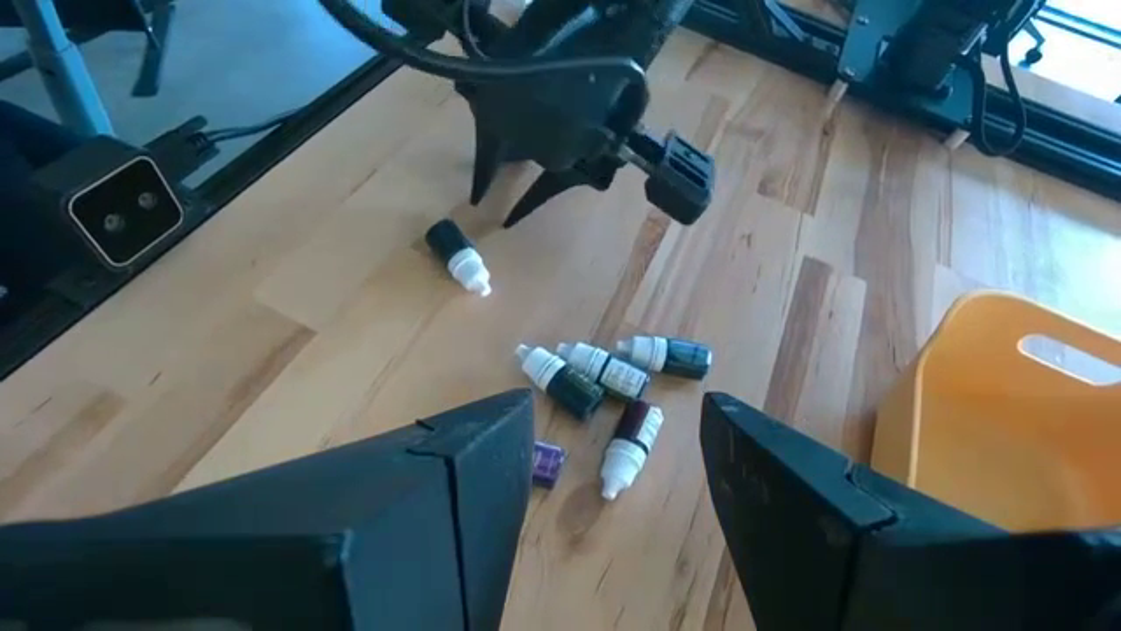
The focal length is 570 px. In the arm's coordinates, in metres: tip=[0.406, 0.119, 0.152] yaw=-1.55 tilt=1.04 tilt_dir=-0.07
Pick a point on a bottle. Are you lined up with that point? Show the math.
Bottle: pixel (613, 374)
Spot straight below the gripper: (540, 599)
Gap right in the image ≈ 0.030 m
Gap up in the image ≈ 0.098 m
Image right, in the arm's axes = (cos(yaw), sin(yaw)) = (cos(-1.55), sin(-1.55)) = (0.021, -1.000)
Image up, in the arm's axes = (-sin(yaw), cos(yaw)) = (1.000, 0.021)
Move = gap right * image right + gap up * image up = 0.030 * (0.021, -1.000) + 0.098 * (1.000, 0.021) = (0.099, -0.028) m
Goal = tip + move = (0.406, 0.119) + (0.099, -0.028) = (0.505, 0.091) m
Length of the move = sqrt(0.099^2 + (-0.028)^2) = 0.103 m
Lined up (within 0.02 m)? 0.103 >= 0.02, so no
